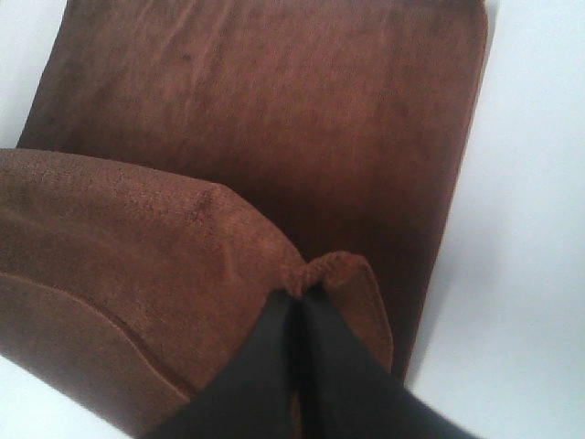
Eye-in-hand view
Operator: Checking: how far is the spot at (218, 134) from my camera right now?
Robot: roughly 299 millimeters
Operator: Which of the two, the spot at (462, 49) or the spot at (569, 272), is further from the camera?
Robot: the spot at (462, 49)
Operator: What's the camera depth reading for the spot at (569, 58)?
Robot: roughly 230 millimeters
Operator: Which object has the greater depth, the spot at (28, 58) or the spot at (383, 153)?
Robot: the spot at (28, 58)
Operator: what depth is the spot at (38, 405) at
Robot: roughly 318 millimeters
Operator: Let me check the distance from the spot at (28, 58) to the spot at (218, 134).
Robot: roughly 208 millimeters
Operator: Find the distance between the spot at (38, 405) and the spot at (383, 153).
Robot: roughly 287 millimeters
